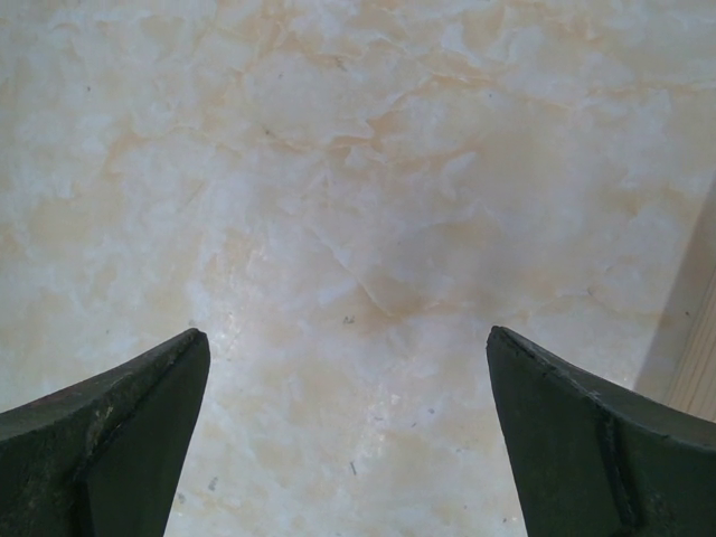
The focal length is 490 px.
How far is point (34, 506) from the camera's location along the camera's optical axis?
0.07 metres

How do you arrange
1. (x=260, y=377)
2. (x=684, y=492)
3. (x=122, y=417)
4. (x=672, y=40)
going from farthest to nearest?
(x=260, y=377) → (x=672, y=40) → (x=122, y=417) → (x=684, y=492)

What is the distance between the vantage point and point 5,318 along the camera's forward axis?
1.105 feet

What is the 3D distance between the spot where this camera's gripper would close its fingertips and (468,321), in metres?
0.12

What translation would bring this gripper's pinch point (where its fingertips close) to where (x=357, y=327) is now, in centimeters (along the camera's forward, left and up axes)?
(12.0, -0.3, -1.1)

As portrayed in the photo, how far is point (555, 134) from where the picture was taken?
24.1 cm

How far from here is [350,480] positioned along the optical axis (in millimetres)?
270

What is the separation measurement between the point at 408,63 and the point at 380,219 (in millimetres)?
86

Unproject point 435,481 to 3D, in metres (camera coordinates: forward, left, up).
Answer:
(0.257, -0.042, -0.114)

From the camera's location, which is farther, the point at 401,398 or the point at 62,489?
the point at 401,398

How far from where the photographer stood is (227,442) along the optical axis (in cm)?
29.0

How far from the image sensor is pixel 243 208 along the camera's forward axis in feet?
0.94

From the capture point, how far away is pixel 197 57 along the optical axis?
29.6cm

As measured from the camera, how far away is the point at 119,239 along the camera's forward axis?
31.1 cm

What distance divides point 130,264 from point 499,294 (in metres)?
0.23

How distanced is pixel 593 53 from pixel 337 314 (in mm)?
187

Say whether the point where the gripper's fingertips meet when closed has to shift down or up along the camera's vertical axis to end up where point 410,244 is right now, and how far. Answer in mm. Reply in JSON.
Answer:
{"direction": "up", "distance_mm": 34}

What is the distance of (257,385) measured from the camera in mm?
285

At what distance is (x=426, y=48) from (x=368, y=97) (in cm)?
4.0

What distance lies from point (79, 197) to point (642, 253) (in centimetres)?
33.6

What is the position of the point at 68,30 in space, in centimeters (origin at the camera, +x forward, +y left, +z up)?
(32.2, 19.3, 15.9)

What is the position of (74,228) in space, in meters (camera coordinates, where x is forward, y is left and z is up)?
(0.321, 0.189, 0.026)

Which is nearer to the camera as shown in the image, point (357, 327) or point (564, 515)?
point (564, 515)

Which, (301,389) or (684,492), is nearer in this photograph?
(684,492)

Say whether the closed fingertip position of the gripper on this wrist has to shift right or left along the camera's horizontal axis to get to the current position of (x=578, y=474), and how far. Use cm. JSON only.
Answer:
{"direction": "right", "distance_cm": 4.4}

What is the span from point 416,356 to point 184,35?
0.24 m

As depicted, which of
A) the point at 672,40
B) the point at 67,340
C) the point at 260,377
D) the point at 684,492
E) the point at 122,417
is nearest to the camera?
the point at 684,492
